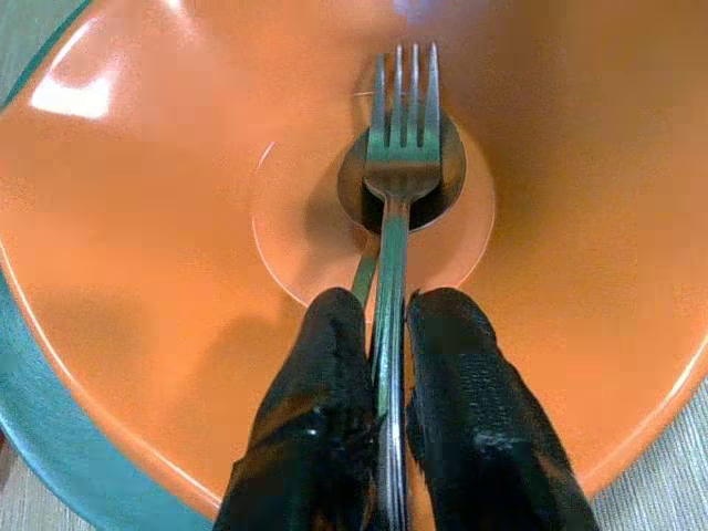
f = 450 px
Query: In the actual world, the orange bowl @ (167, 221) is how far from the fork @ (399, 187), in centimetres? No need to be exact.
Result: 7 cm
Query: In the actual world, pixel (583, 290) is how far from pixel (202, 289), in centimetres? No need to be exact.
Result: 11 cm
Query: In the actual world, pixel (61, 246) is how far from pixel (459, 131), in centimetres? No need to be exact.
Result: 12 cm
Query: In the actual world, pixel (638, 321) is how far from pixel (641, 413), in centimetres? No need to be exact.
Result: 2 cm
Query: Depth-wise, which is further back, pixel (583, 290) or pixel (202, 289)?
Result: pixel (202, 289)
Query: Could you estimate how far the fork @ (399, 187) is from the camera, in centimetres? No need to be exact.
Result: 14 cm
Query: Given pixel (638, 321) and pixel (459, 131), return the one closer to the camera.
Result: pixel (638, 321)
